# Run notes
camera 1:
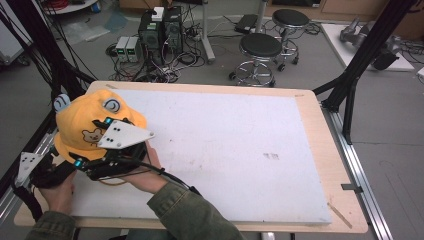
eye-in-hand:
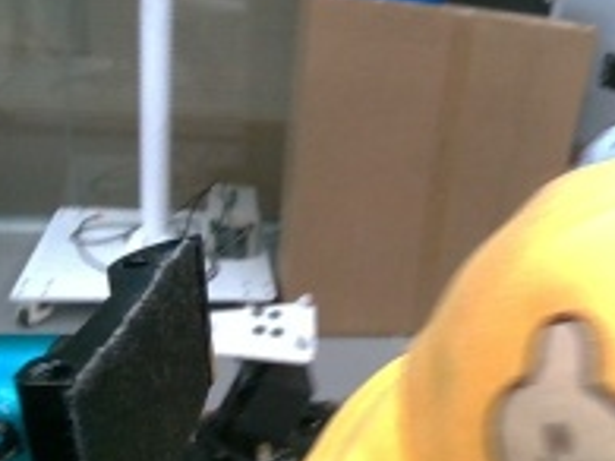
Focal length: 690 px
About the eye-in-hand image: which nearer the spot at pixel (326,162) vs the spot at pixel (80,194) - The spot at pixel (326,162).
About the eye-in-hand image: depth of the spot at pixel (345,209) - 1.7 metres.
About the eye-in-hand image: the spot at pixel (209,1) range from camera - 1.8 metres.
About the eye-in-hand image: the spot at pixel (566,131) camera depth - 1.7 metres.
